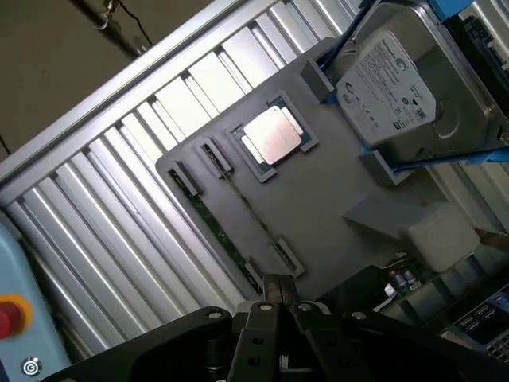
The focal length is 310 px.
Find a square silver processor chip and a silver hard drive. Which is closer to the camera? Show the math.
Square silver processor chip: at (274, 135), depth ≈ 27.8 cm
Silver hard drive: at (390, 87), depth ≈ 20.0 cm
Comparison: 20.0 < 27.8
Closer: silver hard drive
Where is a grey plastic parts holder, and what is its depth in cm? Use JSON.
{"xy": [325, 195], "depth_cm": 29.4}
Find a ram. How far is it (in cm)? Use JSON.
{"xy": [215, 219], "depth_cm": 29.0}
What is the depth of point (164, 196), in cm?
30.0
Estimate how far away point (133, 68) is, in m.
0.293
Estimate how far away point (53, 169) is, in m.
0.298
